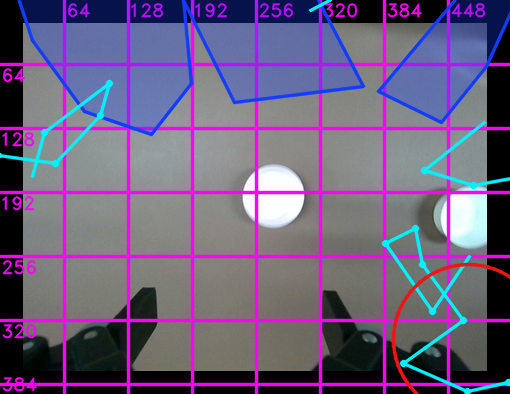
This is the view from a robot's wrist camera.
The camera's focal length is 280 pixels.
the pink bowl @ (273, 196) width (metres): 0.124
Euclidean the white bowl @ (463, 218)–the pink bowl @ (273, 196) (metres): 0.393
